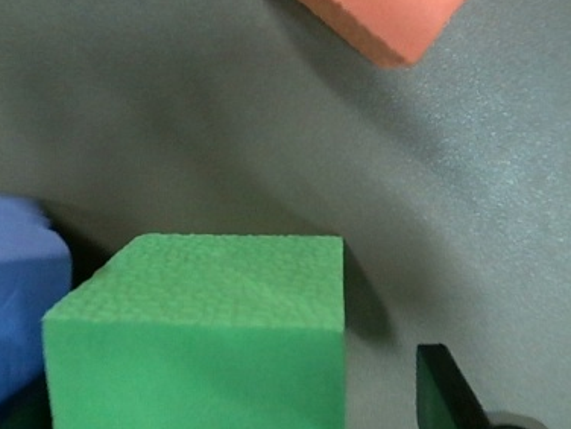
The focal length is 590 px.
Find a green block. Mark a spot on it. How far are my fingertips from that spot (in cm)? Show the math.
Where the fingertips would meet: at (245, 353), depth ~ 16.4 cm
Green block: at (195, 358), depth ~ 10.8 cm
Ahead = object depth - fingertip depth = 10.8 - 16.4 = -5.6 cm
Right of the fingertips ~ -0.6 cm
Down from the fingertips ~ -2.0 cm
Distance = sqrt(ahead**2 + right**2 + down**2) = sqrt((-5.6)**2 + (-0.6)**2 + (-2.0)**2) = 6.0 cm
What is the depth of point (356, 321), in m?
0.17
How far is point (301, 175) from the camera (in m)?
0.17
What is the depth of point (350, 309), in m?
0.17
